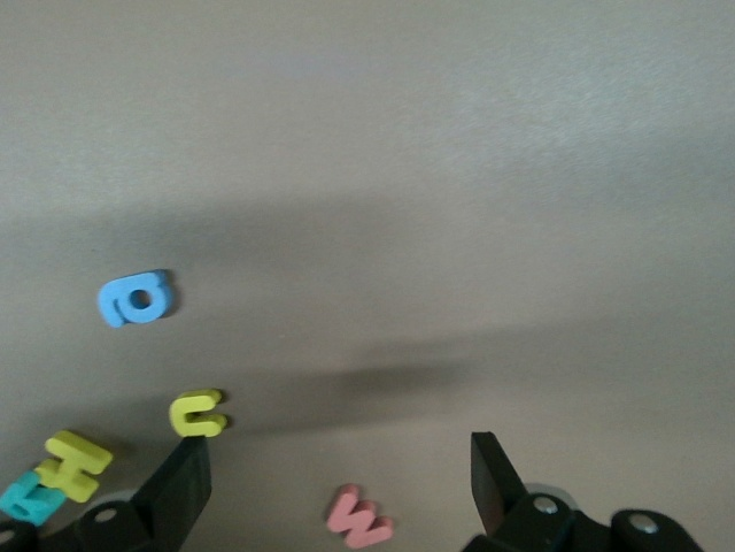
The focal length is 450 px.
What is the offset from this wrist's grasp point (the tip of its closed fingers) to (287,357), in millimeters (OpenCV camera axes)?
(-31, -20, 59)

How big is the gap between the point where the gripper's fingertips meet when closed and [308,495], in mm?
99

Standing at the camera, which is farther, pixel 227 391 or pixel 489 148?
pixel 227 391

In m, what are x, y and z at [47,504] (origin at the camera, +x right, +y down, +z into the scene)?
(-0.175, 0.123, 0.239)

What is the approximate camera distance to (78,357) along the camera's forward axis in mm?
227

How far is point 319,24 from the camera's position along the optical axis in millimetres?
190

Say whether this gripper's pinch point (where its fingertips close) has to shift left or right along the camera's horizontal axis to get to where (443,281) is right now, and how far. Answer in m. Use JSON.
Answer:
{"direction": "right", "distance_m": 0.046}

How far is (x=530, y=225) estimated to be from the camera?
205mm

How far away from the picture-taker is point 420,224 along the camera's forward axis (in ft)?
0.68

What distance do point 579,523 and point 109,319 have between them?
8.26 inches

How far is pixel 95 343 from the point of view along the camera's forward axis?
22.5 centimetres

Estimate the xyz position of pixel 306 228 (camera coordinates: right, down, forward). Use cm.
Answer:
(-3.0, -2.3, 20.9)

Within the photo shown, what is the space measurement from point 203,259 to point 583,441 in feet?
0.70

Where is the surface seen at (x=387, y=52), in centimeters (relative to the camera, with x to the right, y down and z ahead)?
(0.8, -9.7, 19.1)

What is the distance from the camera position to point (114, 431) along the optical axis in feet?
0.78

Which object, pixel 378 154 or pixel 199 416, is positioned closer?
pixel 378 154

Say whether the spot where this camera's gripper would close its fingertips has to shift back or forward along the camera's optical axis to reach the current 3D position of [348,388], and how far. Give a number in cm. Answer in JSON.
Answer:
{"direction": "forward", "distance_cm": 6.2}

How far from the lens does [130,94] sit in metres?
0.20

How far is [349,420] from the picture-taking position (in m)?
0.23

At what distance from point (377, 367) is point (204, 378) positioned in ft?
0.29

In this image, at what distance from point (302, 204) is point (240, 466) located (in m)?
0.14

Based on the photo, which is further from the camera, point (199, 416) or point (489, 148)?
point (199, 416)

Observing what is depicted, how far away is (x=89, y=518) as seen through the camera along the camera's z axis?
10.2 centimetres

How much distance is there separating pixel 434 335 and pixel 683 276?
121 millimetres

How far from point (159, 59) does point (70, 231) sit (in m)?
0.09
